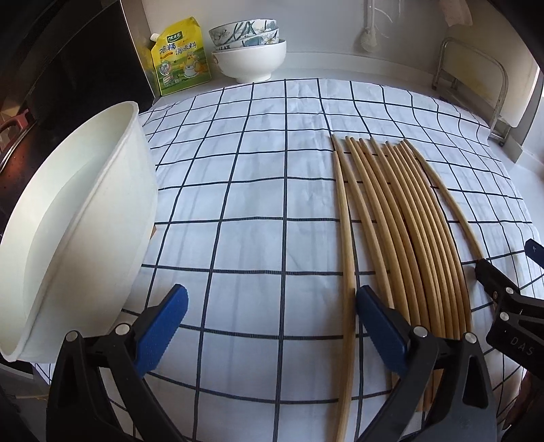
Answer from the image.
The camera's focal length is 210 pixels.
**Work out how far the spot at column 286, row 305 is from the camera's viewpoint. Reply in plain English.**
Looking through the camera, the spot at column 286, row 305 is about 11.4 cm away.

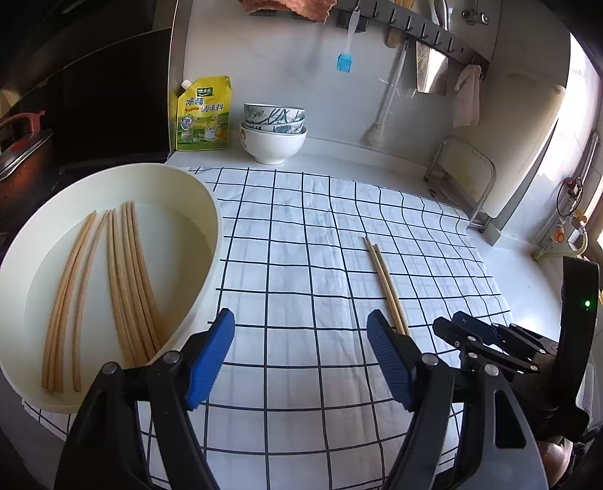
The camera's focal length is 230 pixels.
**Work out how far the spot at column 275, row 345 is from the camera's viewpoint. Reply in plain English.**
Looking through the camera, the spot at column 275, row 345 is about 19.5 cm away.

